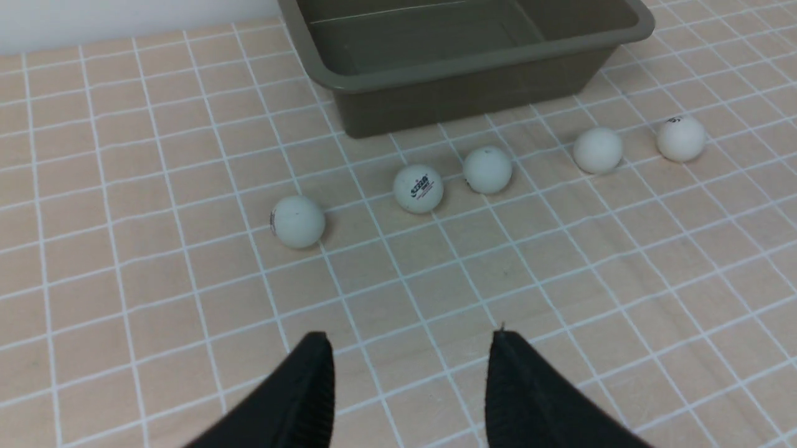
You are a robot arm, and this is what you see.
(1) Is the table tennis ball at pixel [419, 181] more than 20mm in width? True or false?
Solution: true
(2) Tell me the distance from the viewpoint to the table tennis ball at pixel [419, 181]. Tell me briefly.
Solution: It's roughly 429mm from the lens.
